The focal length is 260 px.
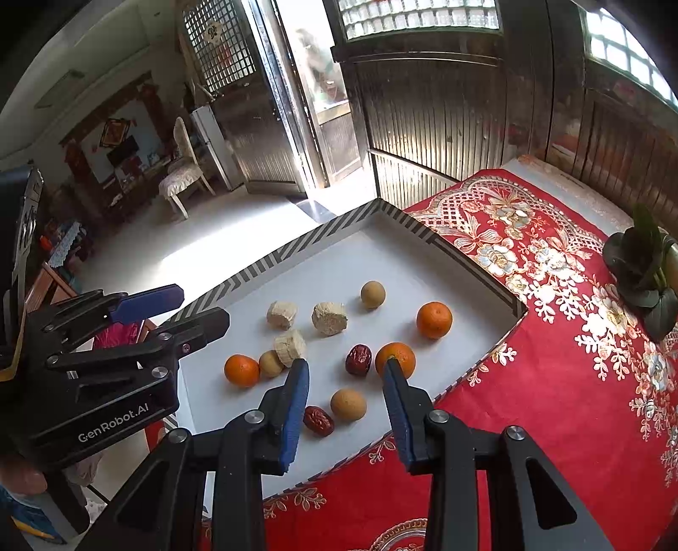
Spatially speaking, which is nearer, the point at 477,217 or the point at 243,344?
the point at 243,344

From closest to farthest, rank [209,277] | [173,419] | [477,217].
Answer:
[173,419], [477,217], [209,277]

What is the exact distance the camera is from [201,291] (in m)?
1.55

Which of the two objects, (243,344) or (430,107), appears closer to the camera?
(243,344)

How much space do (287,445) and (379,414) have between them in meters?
0.14

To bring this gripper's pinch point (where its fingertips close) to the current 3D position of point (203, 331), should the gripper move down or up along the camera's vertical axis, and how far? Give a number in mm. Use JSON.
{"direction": "up", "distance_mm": 21}

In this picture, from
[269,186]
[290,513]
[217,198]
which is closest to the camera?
[290,513]

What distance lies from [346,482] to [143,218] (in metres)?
4.07

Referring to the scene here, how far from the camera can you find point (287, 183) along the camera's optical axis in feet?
6.35

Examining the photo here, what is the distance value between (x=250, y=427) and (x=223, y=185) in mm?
3144

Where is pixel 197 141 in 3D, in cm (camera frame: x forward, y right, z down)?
(215.1, -157.3, -175.2)

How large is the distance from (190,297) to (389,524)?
175.1cm

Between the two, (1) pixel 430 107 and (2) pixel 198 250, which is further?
(2) pixel 198 250

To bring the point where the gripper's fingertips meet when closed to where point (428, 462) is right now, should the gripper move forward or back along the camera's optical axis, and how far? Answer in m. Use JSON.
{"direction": "back", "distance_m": 0.066}

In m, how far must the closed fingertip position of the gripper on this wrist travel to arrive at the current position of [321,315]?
0.11

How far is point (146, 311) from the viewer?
0.462 feet

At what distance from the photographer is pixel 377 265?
0.954 feet

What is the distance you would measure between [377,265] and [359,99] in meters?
0.94

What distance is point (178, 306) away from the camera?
164 mm

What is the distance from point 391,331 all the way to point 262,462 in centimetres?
19.0

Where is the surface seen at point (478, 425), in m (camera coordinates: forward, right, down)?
(0.172, 0.110, 0.100)

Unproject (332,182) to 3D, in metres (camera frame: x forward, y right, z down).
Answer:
(2.007, -0.070, -0.986)

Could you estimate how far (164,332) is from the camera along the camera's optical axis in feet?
0.34

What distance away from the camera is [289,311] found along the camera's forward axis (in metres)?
0.25

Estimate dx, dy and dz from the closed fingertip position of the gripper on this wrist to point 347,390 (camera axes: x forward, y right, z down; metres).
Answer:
(0.065, 0.004, 0.032)

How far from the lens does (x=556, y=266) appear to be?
9.28 inches

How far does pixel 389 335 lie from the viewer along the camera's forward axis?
23.7 cm
